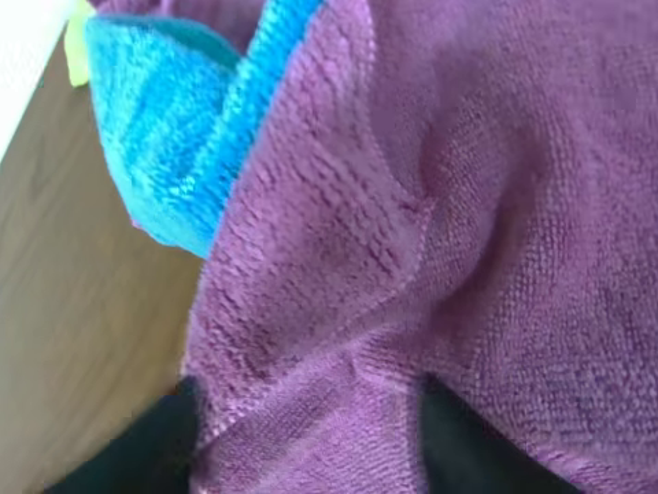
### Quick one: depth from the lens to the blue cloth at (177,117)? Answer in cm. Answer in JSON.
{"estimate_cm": 13.4}

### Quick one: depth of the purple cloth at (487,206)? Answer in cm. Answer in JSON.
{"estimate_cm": 11.6}

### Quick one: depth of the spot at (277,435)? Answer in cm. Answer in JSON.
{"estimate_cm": 13.4}

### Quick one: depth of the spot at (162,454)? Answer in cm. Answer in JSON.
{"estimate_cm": 6.5}

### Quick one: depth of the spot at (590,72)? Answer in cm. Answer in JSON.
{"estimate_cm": 11.9}

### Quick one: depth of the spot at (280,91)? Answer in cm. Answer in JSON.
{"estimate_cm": 10.7}

